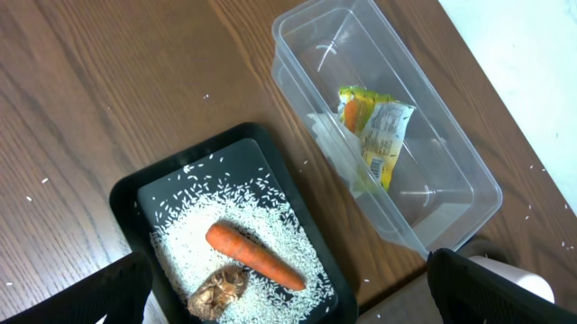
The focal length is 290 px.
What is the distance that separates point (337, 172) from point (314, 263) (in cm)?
12.4

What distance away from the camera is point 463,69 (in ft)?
1.591

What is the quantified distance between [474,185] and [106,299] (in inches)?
15.84

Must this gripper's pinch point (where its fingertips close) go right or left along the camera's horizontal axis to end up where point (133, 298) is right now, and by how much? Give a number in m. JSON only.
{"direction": "left", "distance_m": 0.045}

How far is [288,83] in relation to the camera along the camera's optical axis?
37.1cm

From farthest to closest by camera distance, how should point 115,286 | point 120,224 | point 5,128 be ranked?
point 5,128 → point 120,224 → point 115,286

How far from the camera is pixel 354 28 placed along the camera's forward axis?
0.386 meters

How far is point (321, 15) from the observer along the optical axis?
14.17 inches

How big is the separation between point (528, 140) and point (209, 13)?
0.550 m

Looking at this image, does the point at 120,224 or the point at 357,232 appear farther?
the point at 357,232

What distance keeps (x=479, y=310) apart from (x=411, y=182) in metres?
0.378

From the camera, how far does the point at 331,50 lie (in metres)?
0.435

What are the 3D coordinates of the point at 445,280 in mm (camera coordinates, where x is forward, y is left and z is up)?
(86, -46, -35)

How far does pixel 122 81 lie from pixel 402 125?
362 mm

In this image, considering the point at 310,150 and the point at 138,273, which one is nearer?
the point at 138,273

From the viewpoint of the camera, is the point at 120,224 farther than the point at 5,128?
No

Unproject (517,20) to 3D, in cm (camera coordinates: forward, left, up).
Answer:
(41.8, -32.7, 20.6)

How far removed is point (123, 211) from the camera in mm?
321

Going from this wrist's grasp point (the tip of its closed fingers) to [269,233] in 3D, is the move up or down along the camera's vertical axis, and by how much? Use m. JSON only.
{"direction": "down", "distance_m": 0.056}

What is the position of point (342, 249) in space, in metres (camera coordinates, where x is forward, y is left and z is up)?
(0.391, -0.069, -0.117)

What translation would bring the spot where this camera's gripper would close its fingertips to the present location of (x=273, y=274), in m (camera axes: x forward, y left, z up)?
(0.251, 0.019, -0.099)

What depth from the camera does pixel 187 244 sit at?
13.65 inches

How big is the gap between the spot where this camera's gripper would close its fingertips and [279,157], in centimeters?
27.8

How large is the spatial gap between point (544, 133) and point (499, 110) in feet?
0.241

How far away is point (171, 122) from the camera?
37.0 cm

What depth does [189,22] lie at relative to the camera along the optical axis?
395 mm

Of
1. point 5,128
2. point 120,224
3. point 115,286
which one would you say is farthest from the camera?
point 5,128
